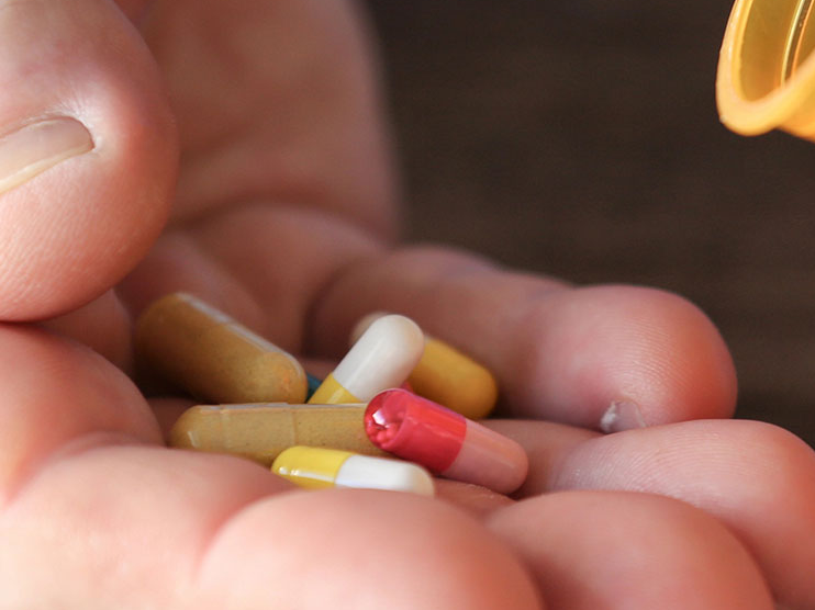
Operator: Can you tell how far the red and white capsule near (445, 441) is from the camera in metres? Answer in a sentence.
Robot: It's 0.218 m away.
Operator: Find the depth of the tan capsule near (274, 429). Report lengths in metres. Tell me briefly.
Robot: Estimated at 0.222 m.
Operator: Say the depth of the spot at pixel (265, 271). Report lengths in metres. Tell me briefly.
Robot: Somewhere near 0.282 m.
